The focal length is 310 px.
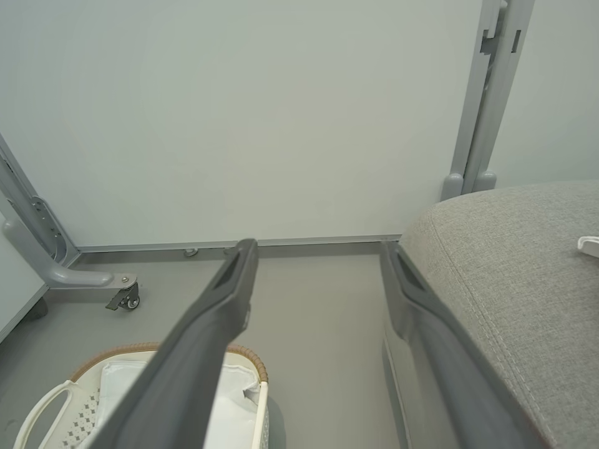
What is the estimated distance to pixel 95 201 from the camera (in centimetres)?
72.0

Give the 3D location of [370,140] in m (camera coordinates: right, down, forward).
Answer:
(0.140, -0.165, 0.597)

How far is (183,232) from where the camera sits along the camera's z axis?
0.759 metres

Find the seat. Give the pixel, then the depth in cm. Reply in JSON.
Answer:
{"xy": [506, 262], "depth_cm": 27.1}

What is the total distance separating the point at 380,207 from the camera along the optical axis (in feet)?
2.248

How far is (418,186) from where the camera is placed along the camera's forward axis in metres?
0.648

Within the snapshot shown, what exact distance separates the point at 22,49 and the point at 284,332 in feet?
2.339

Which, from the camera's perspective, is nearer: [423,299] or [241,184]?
[423,299]

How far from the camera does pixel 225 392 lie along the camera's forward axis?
1.548 feet

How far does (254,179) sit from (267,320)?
0.999 feet

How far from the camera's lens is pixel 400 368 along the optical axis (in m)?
0.381

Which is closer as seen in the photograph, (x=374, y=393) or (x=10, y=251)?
(x=374, y=393)

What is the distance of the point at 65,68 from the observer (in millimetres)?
550

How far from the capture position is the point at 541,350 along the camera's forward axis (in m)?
0.208

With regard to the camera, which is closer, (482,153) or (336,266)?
(482,153)

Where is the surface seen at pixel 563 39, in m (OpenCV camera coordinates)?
(0.434, -0.305, 0.473)

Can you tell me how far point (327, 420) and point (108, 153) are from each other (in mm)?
664

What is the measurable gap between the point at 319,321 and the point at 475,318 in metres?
0.417
